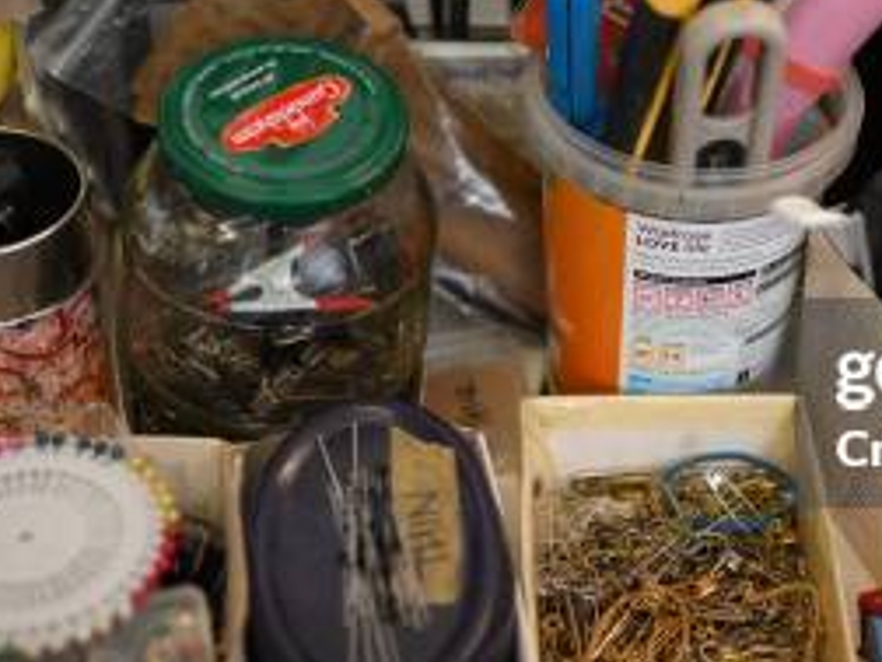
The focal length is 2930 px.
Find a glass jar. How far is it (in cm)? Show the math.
Pixel: (274, 246)
Edge pixels: (232, 436), (316, 43)
Size in the image = sqrt((316 - 232)**2 + (436 - 43)**2) = 402 px
Physical size ~ 12.5 cm
Depth = focal length * physical size / size in the image = 2930 * 12.5 / 402 = 91.1 cm
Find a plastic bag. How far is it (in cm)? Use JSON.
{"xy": [435, 120], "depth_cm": 96.8}
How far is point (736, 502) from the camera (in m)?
0.930
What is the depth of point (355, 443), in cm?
86.2
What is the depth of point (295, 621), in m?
0.816
